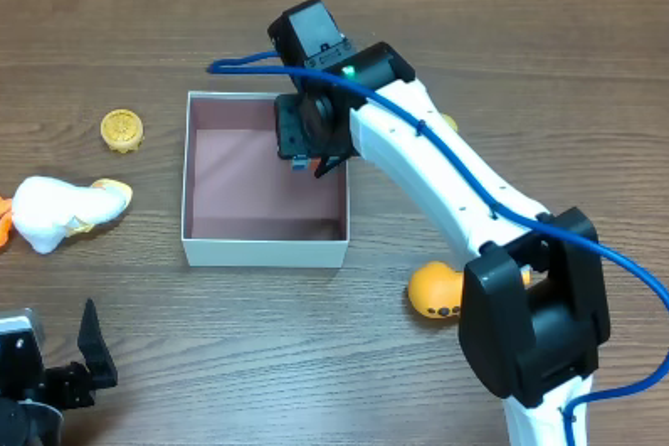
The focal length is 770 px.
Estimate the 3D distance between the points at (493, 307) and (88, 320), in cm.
40.5
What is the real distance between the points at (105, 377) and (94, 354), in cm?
3.4
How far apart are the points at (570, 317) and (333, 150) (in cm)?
34.6
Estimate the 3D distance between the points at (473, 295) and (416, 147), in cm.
12.6
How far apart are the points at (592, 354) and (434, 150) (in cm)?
18.7
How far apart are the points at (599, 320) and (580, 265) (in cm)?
5.6
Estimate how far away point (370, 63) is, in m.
0.636
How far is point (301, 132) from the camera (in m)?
0.805
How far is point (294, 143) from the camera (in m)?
0.809
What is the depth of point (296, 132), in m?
0.810
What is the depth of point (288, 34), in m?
0.705
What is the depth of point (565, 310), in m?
0.546
